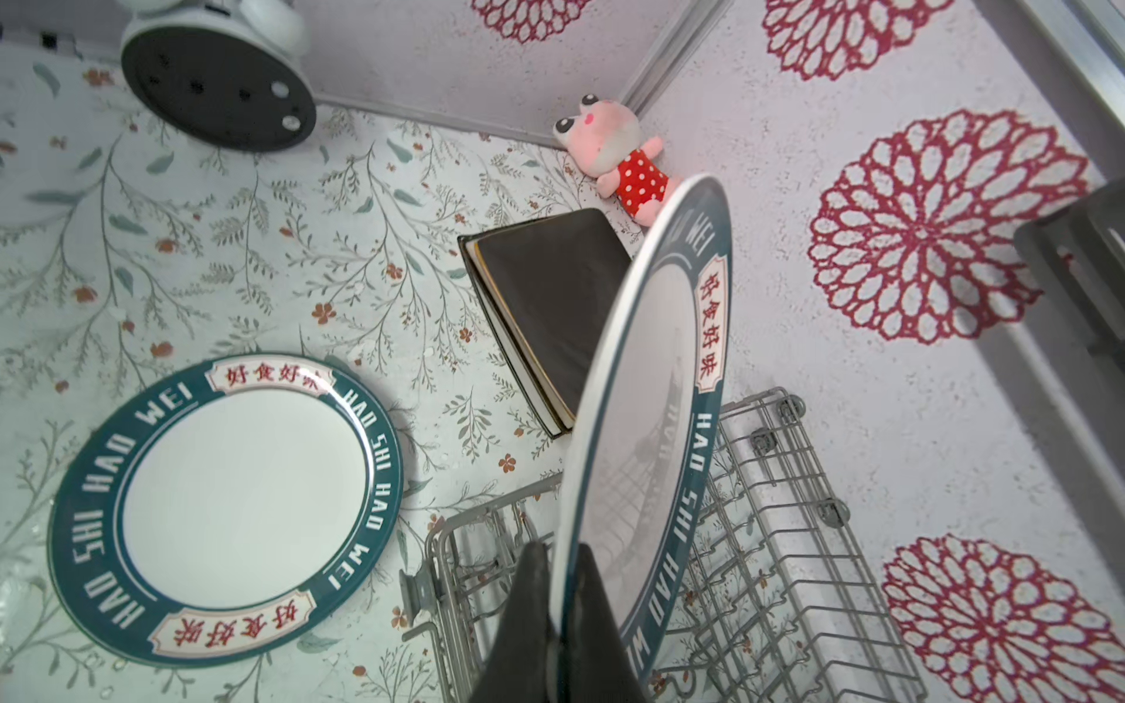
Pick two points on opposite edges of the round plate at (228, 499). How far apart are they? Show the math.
Real span ≈ 17.6 cm
Opposite edges: (161, 382), (290, 639)
Apparent span = sqrt((290 - 161)^2 + (639 - 382)^2) = 288 px
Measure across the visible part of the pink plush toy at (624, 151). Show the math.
Real span ≈ 9.5 cm
Opposite edges: (596, 182), (641, 133)
Apparent span = sqrt((641 - 596)^2 + (182 - 133)^2) = 67 px
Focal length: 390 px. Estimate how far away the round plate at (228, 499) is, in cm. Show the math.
Distance from the camera = focal length * real span / apparent span = 390 * 17.6 / 288 = 23.8 cm
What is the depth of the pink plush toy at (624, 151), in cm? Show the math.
Distance from the camera = focal length * real span / apparent span = 390 * 9.5 / 67 = 55.3 cm
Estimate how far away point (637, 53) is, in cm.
58.8
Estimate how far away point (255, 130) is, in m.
0.346
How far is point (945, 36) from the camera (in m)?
0.370
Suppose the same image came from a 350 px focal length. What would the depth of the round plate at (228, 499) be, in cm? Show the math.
Distance from the camera = focal length * real span / apparent span = 350 * 17.6 / 288 = 21.4 cm
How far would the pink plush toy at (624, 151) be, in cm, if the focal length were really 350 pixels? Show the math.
Distance from the camera = focal length * real span / apparent span = 350 * 9.5 / 67 = 49.6 cm
